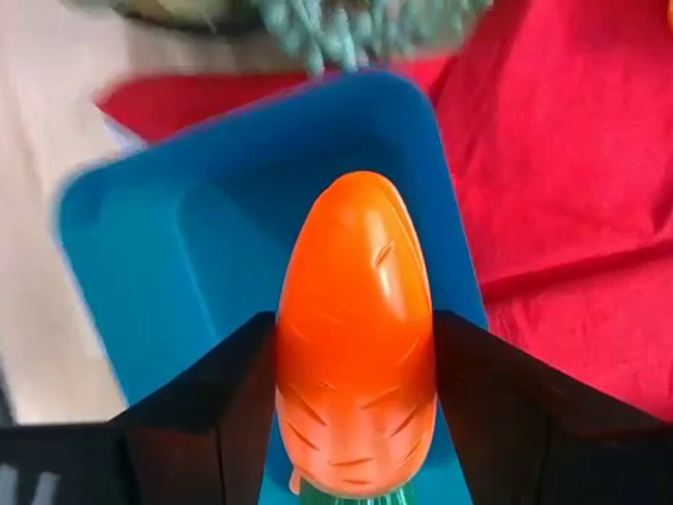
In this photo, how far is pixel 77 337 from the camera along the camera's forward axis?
0.227 metres

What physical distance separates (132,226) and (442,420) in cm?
16.6

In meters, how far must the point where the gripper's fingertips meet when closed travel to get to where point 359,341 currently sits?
0.023

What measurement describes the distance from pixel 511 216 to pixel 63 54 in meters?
0.215

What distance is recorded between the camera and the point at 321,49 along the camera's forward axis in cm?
16.1

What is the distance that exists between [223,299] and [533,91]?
0.163 metres

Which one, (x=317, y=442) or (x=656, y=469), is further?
(x=317, y=442)

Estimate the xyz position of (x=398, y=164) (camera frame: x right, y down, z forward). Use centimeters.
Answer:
(2.7, -3.8, 19.7)

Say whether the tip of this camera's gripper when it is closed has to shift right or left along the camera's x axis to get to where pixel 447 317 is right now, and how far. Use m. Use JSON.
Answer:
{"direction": "right", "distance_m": 0.019}

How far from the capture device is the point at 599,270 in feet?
0.649

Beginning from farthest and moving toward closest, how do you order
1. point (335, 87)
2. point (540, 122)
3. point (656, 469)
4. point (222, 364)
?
point (540, 122), point (335, 87), point (222, 364), point (656, 469)

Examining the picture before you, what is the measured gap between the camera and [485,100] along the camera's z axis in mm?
188

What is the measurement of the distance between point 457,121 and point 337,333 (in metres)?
0.136

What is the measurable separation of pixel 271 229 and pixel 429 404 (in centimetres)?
13.2

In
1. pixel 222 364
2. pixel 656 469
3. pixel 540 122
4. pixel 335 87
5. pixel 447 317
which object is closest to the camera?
pixel 656 469

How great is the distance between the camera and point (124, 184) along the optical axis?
161 millimetres

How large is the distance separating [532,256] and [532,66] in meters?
0.078

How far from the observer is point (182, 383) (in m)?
0.068

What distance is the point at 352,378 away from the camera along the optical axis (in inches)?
3.47

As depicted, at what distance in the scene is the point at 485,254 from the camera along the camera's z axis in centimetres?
20.2

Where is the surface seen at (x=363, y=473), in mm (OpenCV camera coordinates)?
(5, 45, 92)

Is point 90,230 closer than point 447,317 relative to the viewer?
No

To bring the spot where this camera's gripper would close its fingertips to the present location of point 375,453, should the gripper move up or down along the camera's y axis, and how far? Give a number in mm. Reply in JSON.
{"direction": "down", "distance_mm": 22}

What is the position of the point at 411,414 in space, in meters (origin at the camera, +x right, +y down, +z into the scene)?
(0.015, 0.032, 0.091)

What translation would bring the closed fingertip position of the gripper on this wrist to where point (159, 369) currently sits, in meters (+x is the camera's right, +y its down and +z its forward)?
(-0.076, 0.027, 0.066)

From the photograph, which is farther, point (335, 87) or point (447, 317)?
point (335, 87)

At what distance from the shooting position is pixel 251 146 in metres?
0.179
